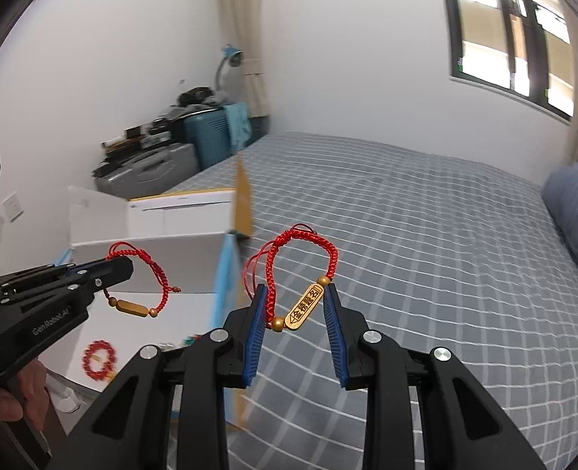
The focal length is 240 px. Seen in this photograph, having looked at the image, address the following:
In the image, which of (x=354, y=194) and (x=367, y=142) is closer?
(x=354, y=194)

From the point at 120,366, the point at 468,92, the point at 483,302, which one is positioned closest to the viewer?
the point at 120,366

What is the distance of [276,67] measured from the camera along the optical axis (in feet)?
3.513

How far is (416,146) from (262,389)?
1.127 meters

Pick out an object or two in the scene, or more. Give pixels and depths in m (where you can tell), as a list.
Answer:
- box (170, 249): 0.321 m
- grey checked sheet (407, 214): 0.594 m
- red bead bracelet (98, 360)

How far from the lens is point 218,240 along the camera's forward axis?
31.7 centimetres

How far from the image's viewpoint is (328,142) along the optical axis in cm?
106.9

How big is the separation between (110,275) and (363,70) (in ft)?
3.944

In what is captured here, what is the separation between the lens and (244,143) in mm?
1169

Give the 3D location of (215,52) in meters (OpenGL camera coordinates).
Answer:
(-0.458, 1.091, -1.050)

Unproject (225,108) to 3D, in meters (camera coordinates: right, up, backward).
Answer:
(-0.326, 0.635, -1.035)

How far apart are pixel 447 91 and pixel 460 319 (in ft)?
3.257

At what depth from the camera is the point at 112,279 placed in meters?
0.133

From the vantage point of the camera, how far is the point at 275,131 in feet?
4.308

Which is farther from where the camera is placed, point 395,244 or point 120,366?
point 395,244

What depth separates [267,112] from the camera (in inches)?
47.79

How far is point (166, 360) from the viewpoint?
6.5 cm

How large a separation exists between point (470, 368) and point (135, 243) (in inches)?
20.89
